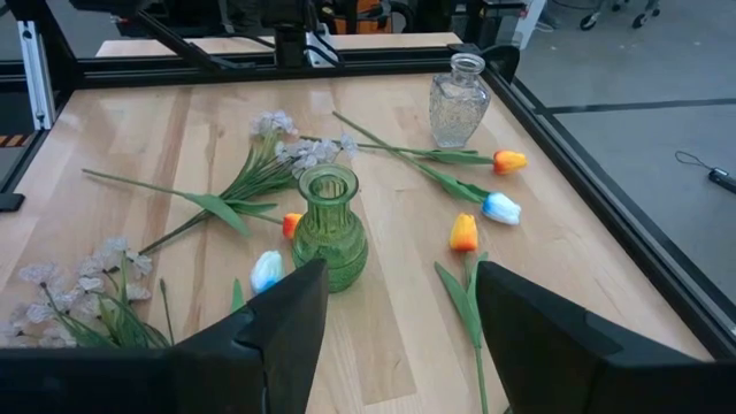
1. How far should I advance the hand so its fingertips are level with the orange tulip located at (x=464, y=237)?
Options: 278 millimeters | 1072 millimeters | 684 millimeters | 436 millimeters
278 millimeters
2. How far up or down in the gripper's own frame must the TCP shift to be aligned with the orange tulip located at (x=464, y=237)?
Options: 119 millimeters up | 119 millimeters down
119 millimeters down
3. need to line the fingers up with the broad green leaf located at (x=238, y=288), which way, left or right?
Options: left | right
left
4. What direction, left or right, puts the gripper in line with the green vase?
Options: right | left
left
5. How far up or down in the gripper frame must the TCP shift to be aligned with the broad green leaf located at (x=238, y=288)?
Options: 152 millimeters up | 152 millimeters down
152 millimeters down
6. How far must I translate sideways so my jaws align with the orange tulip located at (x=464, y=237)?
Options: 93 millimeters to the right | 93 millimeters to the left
93 millimeters to the right
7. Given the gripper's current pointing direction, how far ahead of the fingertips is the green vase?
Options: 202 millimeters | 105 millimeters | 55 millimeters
202 millimeters
